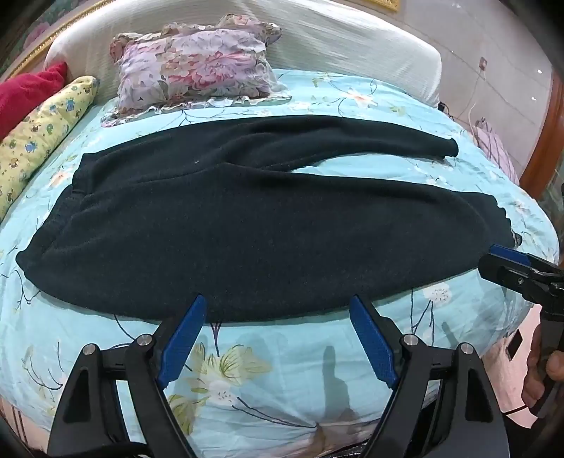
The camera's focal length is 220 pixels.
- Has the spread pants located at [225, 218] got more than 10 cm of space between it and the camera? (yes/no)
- Yes
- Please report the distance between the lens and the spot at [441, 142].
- ~30.7 cm
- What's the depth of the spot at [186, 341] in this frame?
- ~8.4 cm
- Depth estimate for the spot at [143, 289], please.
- ~14.4 cm
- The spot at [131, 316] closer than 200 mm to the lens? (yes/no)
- Yes
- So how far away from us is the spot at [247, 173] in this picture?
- ~22.7 cm
